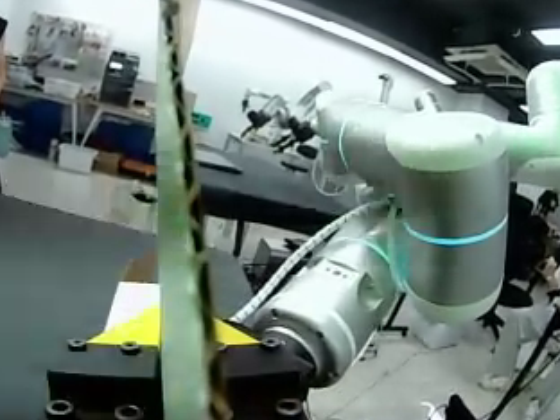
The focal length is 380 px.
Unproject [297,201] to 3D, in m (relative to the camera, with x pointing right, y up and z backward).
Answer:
(0.067, 0.030, -1.471)

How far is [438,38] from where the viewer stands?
5.130 meters

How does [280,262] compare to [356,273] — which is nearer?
[356,273]

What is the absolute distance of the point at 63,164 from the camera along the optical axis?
11.448 feet

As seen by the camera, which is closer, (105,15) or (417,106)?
(417,106)

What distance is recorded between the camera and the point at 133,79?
3.920 metres

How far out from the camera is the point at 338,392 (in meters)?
1.608

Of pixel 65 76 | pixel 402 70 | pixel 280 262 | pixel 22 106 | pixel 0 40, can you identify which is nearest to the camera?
pixel 0 40

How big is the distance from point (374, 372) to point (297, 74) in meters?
4.073

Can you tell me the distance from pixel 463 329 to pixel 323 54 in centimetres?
394.0

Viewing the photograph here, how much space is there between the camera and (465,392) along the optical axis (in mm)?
1855

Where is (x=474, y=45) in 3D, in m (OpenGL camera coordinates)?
(2.776, 2.026, -4.304)

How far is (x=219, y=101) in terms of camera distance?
4655 millimetres

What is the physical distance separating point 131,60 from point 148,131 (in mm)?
882

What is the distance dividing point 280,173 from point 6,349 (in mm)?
1895

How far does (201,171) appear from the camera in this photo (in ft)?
4.978

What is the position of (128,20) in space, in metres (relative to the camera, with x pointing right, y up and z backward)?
(-1.816, 2.401, -4.068)

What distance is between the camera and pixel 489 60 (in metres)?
4.230

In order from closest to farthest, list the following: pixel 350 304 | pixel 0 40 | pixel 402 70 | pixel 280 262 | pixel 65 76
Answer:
pixel 350 304 < pixel 0 40 < pixel 280 262 < pixel 65 76 < pixel 402 70

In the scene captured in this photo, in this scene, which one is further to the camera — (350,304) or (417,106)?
(417,106)

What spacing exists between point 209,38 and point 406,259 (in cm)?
474.8

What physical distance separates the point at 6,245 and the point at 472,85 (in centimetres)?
683.9

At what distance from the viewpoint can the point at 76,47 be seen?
3.905 m
